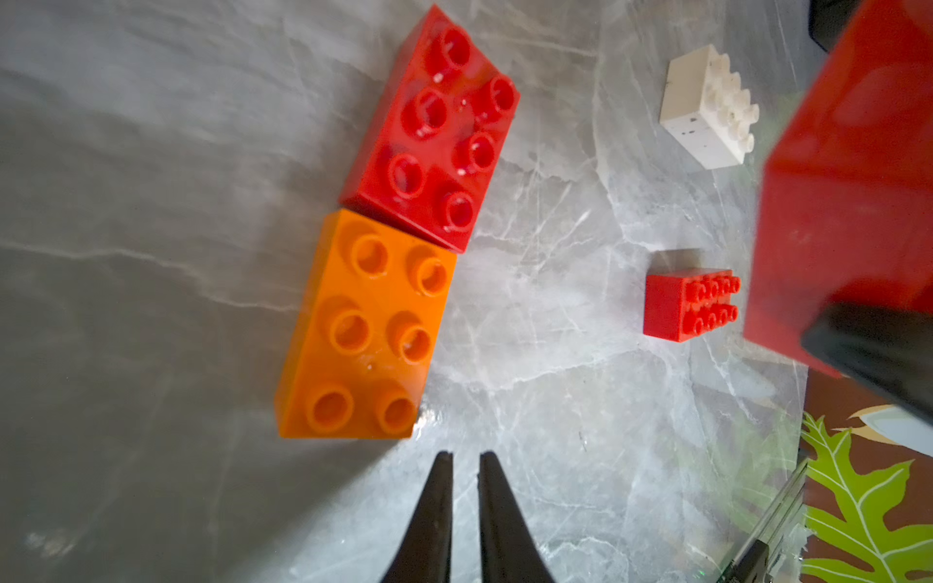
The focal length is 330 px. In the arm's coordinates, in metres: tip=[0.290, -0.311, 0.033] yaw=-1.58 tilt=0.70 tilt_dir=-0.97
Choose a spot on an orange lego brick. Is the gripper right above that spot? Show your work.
Orange lego brick: at (354, 375)
Where the gripper would land: (428, 440)
Gap right in the image ≈ -0.030 m
Gap up in the image ≈ 0.033 m
Image right, in the arm's axes = (cos(yaw), sin(yaw)) = (cos(-1.58), sin(-1.58)) = (-0.009, -1.000)
Image up, in the arm's axes = (-sin(yaw), cos(yaw)) = (1.000, -0.009)
Move = gap right * image right + gap up * image up = -0.030 * (-0.009, -1.000) + 0.033 * (1.000, -0.009) = (0.033, 0.030) m
Goal = tip + move = (0.290, -0.311) + (0.033, 0.030) = (0.323, -0.281) m
Distance to move = sqrt(0.033^2 + 0.030^2) = 0.045 m
Lined up (within 0.02 m)? 0.045 >= 0.02, so no
